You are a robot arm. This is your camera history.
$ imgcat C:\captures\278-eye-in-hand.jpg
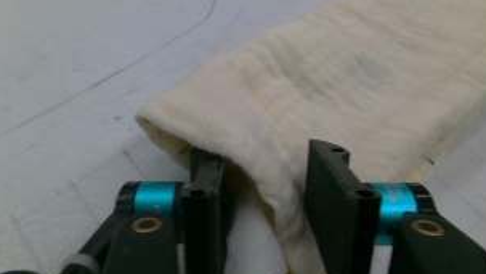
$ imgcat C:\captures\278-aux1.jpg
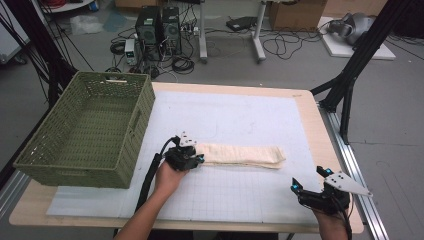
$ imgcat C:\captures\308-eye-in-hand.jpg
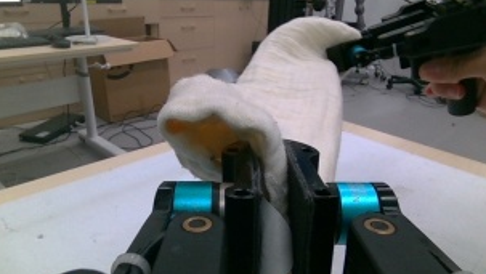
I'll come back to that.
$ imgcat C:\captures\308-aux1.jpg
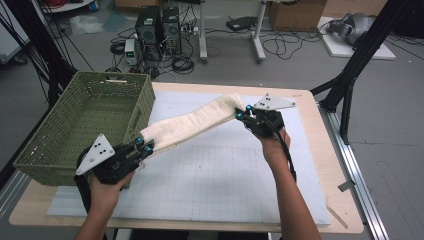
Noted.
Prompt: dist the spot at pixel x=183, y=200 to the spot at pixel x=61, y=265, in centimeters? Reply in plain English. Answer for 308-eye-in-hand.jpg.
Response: Somewhere around 29.9 cm.

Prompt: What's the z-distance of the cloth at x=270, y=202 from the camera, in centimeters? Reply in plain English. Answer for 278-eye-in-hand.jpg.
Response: Depth: 8.6 cm.

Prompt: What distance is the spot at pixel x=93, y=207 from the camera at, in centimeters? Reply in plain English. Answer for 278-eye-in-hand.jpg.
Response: About 10.9 cm from the camera.

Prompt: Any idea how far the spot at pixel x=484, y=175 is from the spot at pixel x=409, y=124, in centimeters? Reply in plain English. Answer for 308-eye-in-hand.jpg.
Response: Just about 240.3 cm.

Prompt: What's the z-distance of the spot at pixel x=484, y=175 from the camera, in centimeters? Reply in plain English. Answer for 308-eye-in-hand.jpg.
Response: It's roughly 54.0 cm from the lens.

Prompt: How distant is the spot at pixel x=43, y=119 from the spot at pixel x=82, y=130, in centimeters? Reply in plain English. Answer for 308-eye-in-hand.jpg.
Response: approx 45.9 cm

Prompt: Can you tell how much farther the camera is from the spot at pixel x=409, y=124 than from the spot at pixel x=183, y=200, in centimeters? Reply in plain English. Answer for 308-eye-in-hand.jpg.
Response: 267.1 cm, approximately.

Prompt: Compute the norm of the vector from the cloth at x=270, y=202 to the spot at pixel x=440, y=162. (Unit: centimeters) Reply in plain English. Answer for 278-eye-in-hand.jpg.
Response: It comes to 7.5 cm.

